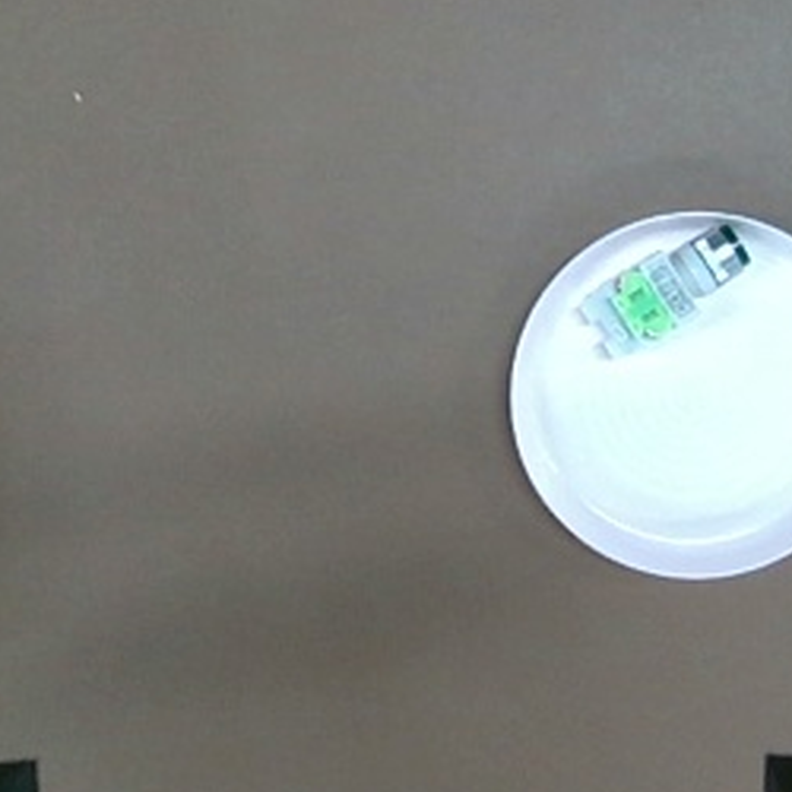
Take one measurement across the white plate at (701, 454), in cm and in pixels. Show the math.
True span ≈ 18.4 cm
Opposite edges: (696, 213), (696, 578)
Span in pixels = 578 − 213 = 365 px
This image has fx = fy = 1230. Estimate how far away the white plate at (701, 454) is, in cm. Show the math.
Distance from the camera = focal length × true span ÷ span in pixels = 1230 × 18.4 ÷ 365 = 62.0 cm
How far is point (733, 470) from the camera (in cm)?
62.7
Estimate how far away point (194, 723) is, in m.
0.659
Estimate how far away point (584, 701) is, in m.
0.644
